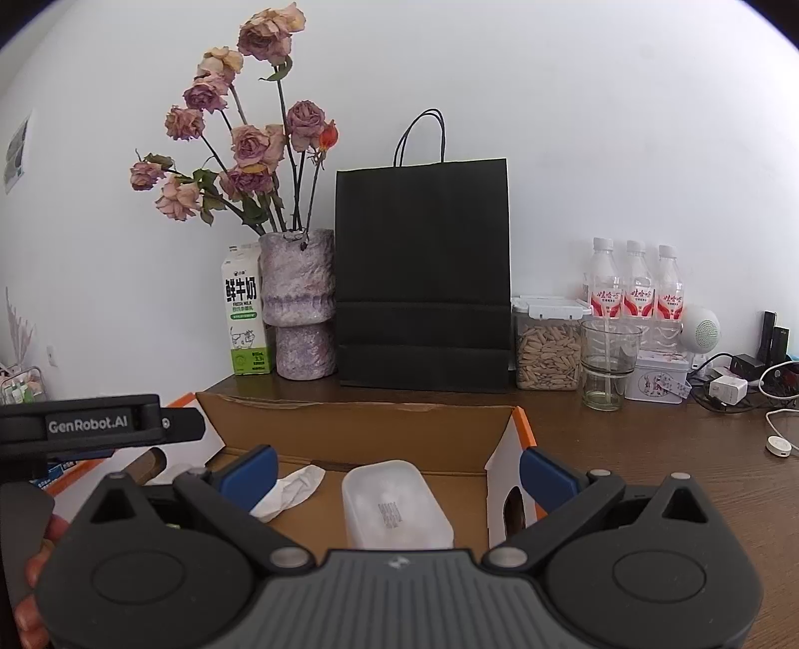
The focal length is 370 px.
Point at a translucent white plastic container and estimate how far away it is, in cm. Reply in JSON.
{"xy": [392, 510], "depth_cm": 16.2}
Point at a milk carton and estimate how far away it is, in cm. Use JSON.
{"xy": [250, 336], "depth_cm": 60.9}
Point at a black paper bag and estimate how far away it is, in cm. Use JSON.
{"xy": [423, 244], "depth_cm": 48.9}
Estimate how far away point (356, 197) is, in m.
0.498
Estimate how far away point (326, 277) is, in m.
0.557
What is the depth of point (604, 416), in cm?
41.8
